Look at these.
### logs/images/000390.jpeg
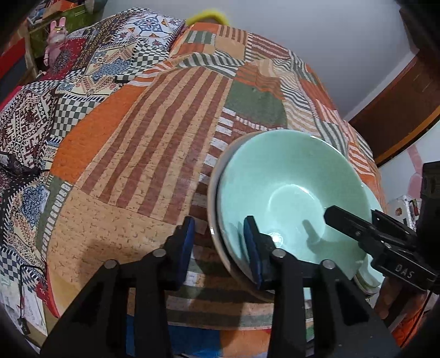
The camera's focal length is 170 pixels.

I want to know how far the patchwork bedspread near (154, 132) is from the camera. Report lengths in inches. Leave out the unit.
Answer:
7.1
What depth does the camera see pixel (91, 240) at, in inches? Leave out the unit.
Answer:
4.2
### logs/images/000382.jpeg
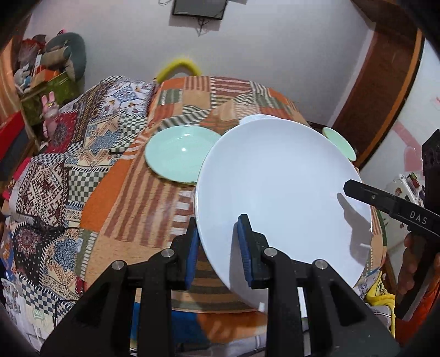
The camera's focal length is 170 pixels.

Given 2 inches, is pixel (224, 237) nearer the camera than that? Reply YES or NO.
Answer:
NO
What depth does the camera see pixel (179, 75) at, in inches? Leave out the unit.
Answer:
49.1
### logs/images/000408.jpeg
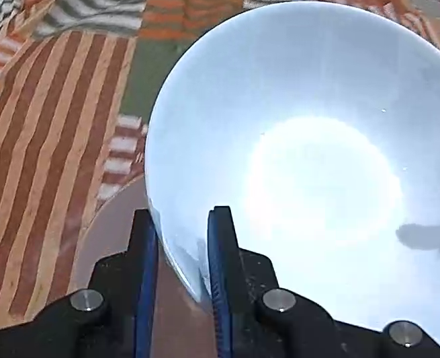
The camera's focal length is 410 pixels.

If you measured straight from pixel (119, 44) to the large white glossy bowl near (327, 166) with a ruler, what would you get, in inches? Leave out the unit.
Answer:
11.1
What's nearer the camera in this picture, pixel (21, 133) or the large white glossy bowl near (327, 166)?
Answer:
large white glossy bowl near (327, 166)
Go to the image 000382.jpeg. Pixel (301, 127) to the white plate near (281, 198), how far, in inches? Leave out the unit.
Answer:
3.4
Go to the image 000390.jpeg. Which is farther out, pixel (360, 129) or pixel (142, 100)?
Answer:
pixel (360, 129)
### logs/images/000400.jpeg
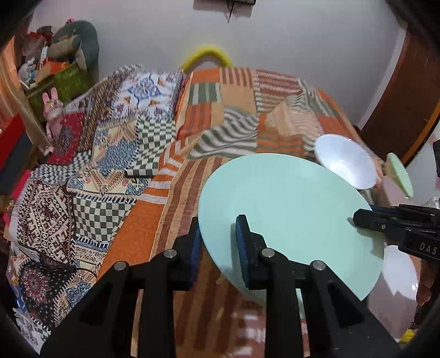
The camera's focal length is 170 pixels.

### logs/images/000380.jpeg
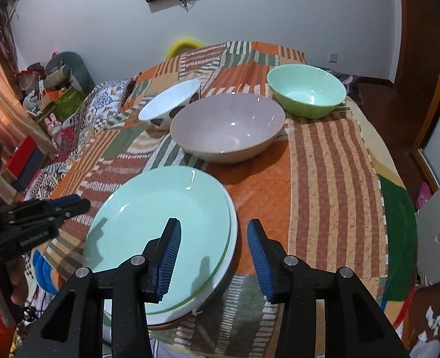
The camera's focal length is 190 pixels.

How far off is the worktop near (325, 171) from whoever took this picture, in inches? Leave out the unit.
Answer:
8.1
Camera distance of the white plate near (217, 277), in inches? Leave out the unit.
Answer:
5.6
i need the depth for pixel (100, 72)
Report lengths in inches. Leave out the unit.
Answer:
49.4
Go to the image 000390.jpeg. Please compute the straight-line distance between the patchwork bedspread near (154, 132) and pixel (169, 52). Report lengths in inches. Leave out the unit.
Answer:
14.8
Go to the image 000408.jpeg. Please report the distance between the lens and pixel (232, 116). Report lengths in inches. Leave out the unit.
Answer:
6.2
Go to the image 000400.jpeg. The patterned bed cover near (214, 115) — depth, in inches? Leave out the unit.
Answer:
16.1
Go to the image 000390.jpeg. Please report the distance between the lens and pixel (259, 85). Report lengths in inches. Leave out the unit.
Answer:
11.6
